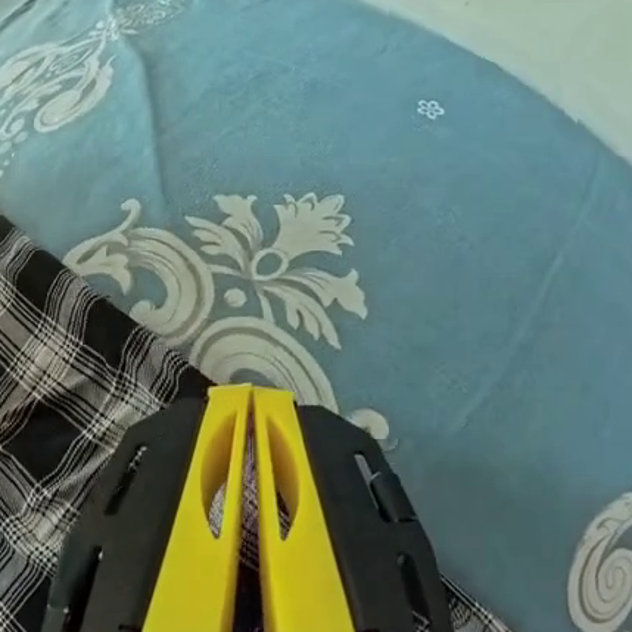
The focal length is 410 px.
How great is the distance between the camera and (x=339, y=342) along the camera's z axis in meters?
0.255

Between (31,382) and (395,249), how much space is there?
263 millimetres

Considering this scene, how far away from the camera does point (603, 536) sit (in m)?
0.209

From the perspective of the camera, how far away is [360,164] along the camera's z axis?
31.9cm

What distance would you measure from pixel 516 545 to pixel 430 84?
1.273ft

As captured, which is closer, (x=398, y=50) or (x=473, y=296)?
(x=473, y=296)

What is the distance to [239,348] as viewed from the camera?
25.1 centimetres

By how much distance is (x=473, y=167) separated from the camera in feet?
1.068

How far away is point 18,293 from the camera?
260mm

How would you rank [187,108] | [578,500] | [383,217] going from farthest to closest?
[187,108], [383,217], [578,500]

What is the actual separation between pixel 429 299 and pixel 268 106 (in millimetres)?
219

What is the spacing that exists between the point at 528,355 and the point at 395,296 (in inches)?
3.79

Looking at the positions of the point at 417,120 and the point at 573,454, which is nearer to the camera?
the point at 573,454

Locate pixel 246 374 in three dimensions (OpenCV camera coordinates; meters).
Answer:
(-0.041, 0.034, 0.243)

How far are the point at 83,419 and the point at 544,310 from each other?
1.038 ft

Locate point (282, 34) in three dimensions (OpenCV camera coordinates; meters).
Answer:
(-0.025, -0.307, 0.405)

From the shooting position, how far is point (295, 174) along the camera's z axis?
312 millimetres

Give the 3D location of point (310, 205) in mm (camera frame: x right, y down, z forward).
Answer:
(-3, -80, 299)

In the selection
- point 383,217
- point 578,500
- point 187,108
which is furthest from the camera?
point 187,108

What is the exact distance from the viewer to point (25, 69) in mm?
408

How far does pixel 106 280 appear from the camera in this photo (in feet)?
0.885

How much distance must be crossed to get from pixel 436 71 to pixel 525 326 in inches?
10.84

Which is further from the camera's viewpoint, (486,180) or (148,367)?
(486,180)
